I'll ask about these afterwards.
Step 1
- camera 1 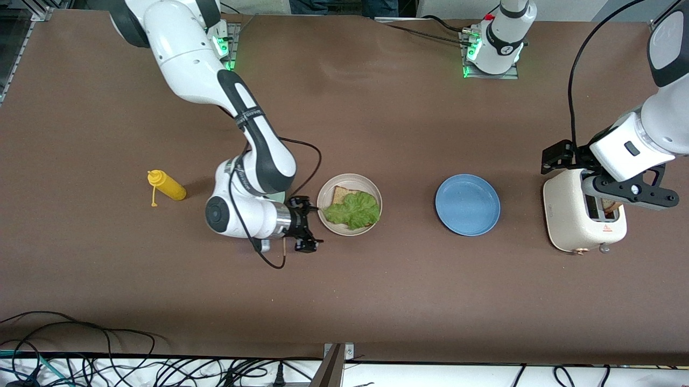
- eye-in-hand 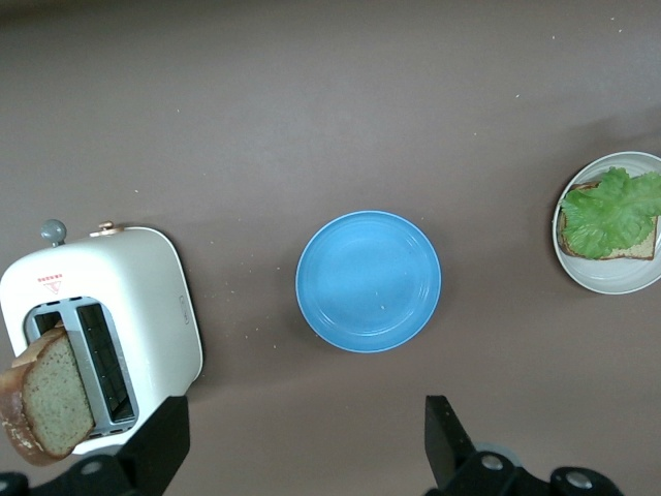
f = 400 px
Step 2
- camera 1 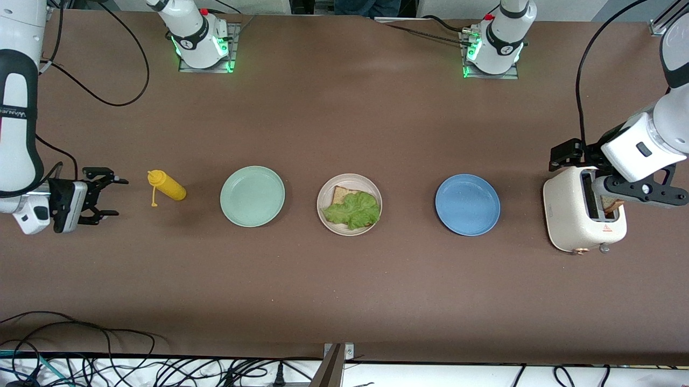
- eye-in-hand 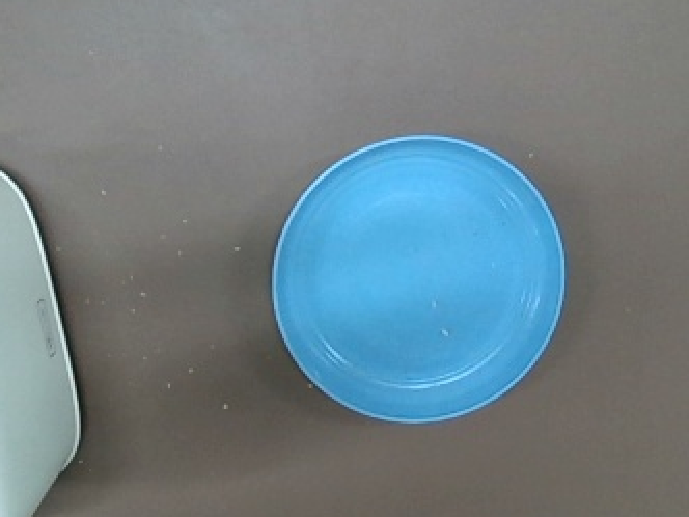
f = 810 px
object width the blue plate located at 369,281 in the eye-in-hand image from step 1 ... 7.9 inches
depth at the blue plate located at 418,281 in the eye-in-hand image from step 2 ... 22.0 inches
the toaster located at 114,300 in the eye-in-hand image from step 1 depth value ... 15.5 inches
